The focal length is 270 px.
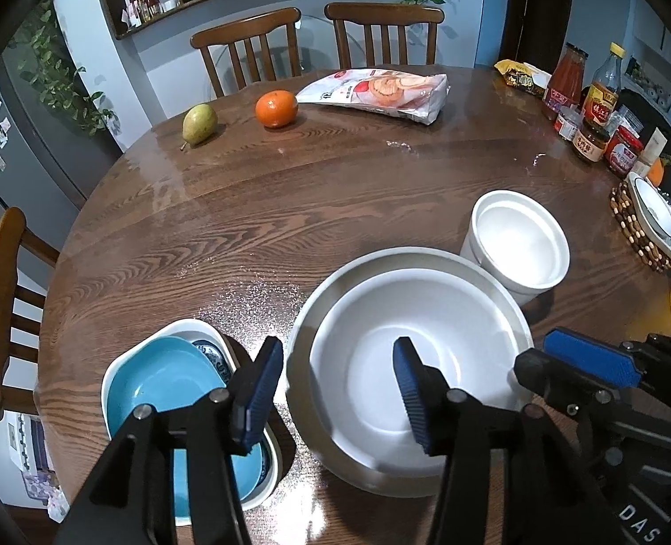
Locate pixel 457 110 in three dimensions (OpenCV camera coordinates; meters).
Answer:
(0.189, -0.256, 0.341)

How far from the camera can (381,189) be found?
26.0 centimetres

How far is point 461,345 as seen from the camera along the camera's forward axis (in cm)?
15.8

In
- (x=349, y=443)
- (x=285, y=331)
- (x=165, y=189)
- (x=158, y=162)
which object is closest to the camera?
(x=349, y=443)

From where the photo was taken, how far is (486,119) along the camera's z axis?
329mm

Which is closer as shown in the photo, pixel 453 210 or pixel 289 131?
pixel 453 210

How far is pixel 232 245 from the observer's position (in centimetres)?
24.2

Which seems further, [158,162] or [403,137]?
[158,162]

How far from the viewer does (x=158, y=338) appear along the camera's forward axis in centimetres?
16.2

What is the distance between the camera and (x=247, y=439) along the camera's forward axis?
0.066 meters

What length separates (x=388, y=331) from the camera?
0.174 m

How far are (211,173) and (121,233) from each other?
0.149 m

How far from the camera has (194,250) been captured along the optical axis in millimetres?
245

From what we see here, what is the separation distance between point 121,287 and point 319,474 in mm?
269

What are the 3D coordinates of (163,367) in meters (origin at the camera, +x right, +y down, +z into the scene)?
(-0.132, 0.072, 0.169)

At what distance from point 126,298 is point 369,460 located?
0.274m

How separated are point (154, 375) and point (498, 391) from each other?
9.42 inches
